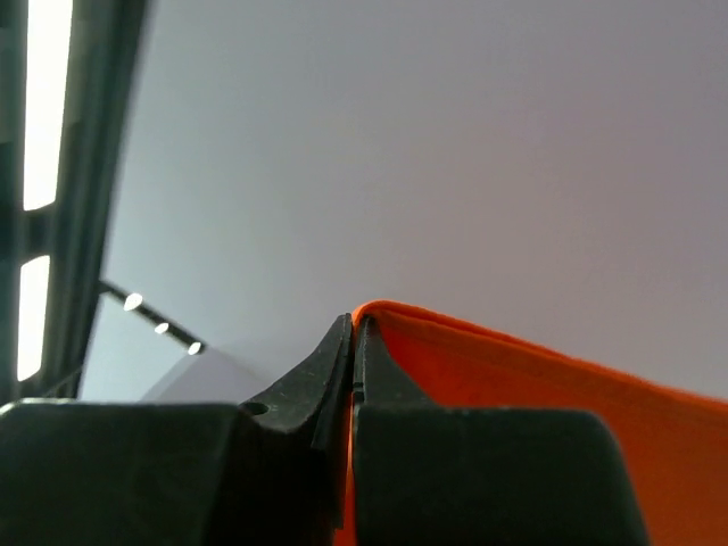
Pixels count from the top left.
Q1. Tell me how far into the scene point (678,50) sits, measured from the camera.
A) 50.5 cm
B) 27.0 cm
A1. A) 50.5 cm

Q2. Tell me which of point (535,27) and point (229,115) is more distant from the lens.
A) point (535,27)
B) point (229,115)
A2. B) point (229,115)

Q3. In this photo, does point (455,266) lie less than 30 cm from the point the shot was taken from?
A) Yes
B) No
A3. B) No

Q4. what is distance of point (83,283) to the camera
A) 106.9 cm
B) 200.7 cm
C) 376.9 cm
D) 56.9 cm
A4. B) 200.7 cm

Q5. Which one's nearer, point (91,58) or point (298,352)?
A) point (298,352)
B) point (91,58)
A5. A) point (298,352)

